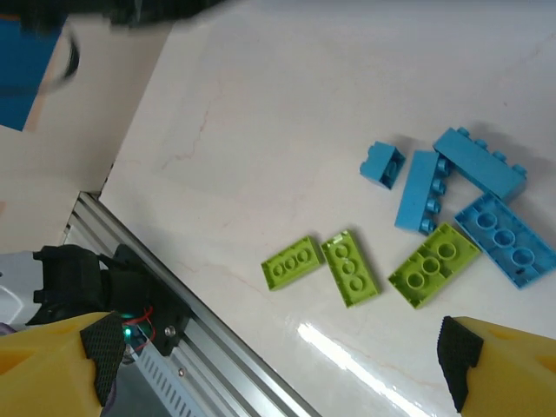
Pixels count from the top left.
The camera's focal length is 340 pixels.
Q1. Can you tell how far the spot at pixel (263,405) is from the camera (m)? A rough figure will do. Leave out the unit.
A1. 0.34

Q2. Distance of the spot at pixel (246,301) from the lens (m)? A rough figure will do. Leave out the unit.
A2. 0.38

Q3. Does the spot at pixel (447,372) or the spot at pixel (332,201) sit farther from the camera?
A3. spot at pixel (332,201)

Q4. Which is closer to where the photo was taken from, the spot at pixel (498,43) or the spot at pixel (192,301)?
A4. spot at pixel (498,43)

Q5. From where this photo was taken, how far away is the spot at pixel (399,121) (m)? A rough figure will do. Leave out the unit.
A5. 0.32

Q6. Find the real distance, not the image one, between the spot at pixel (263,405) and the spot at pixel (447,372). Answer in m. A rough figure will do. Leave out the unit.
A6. 0.30

